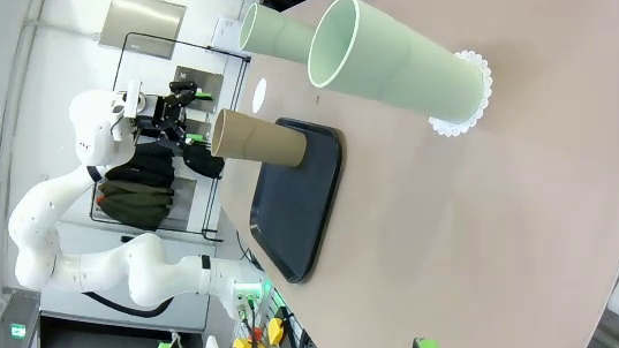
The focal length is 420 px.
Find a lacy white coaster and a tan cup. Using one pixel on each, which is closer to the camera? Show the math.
Lacy white coaster: pixel (447, 128), depth ≈ 41.5 cm
Tan cup: pixel (242, 136), depth ≈ 68.5 cm
Comparison: 41.5 < 68.5
Closer: lacy white coaster
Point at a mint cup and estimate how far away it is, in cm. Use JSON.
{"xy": [368, 55], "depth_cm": 31.0}
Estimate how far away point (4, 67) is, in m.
3.106
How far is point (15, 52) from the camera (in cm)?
329.6
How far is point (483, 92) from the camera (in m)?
0.369
